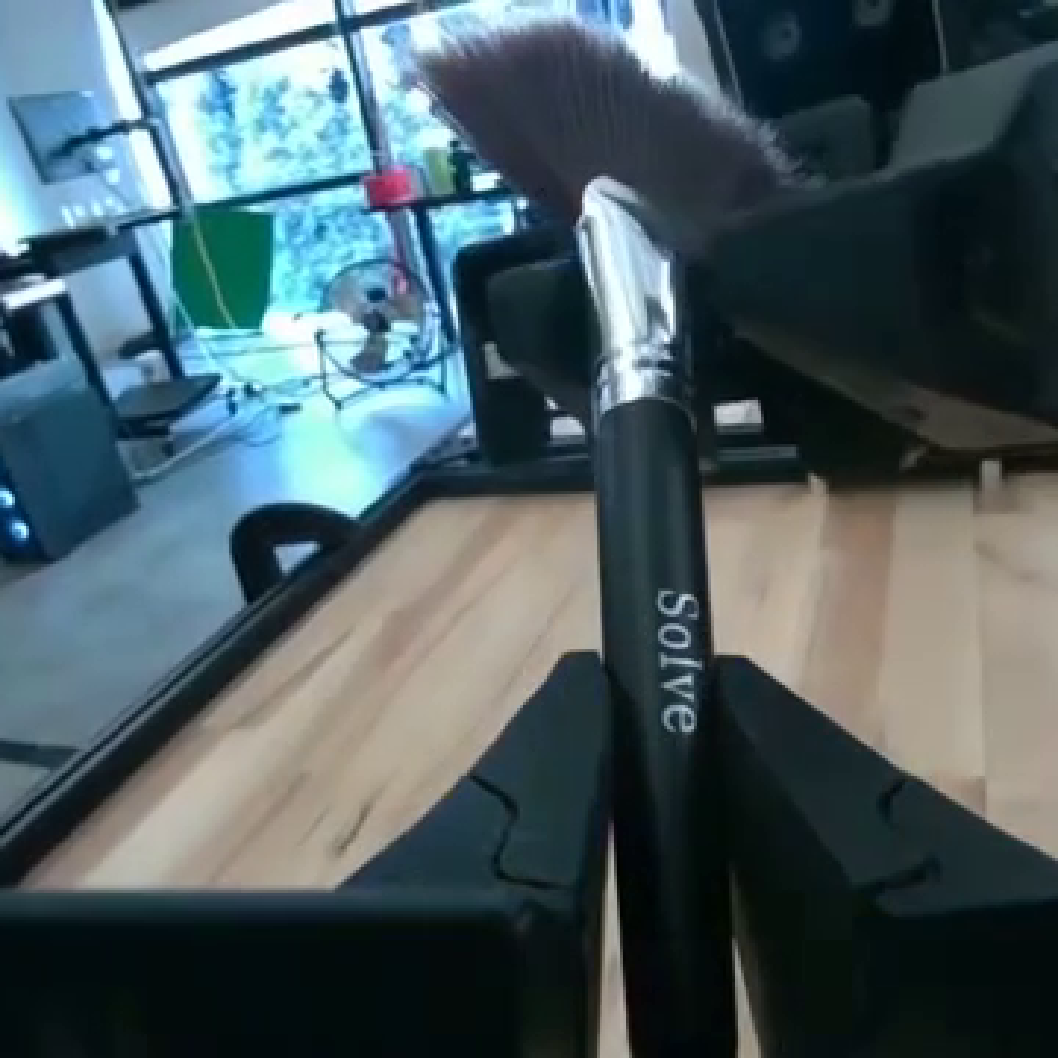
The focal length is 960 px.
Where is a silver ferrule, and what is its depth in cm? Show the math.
Location: (624, 254)
Edge pixels: (592, 300), (674, 292)
Apparent span = √((674 − 592)² + (300 − 292)²) = 82 px
True span ≈ 1.1 cm
Distance from the camera = focal length × true span / apparent span = 960 × 1.1 / 82 = 12.9 cm
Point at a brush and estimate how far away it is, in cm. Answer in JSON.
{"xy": [633, 151], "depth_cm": 14.0}
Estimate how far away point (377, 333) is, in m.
4.152
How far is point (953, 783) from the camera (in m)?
0.372
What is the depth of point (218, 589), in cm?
285.5
